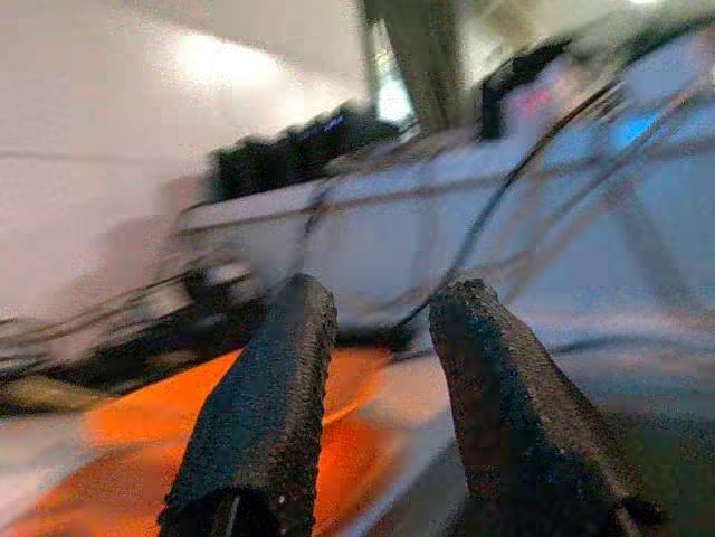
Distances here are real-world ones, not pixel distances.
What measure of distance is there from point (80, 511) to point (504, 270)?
1.396ft

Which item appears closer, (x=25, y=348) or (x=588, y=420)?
(x=588, y=420)

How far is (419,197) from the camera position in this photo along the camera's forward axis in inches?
21.16

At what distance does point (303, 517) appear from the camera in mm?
61

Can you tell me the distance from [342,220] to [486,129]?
0.723 feet

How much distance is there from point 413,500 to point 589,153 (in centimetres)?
33.9

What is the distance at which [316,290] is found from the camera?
98mm

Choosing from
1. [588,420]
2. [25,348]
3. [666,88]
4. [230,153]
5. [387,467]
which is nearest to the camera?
[588,420]

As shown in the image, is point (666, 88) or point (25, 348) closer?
point (666, 88)

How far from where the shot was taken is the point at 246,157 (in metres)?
0.796

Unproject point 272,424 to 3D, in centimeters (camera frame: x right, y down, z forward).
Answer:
(-1.1, 2.2, 6.0)

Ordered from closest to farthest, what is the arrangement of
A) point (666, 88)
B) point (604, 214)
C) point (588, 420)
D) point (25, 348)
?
point (588, 420), point (666, 88), point (604, 214), point (25, 348)

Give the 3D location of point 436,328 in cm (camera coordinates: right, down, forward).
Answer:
(1.8, 1.5, 10.3)

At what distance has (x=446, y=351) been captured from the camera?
9.4cm

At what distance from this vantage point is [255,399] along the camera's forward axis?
63 mm

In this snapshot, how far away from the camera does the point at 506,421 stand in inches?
2.56

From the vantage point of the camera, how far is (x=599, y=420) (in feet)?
0.207

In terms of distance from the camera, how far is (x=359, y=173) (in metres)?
0.574

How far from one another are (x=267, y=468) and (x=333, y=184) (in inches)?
22.20

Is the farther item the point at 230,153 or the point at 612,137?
the point at 230,153

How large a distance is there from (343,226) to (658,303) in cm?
37.4

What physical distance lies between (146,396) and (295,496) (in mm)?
335

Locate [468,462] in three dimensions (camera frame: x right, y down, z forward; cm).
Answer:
(1.9, 3.3, 7.4)
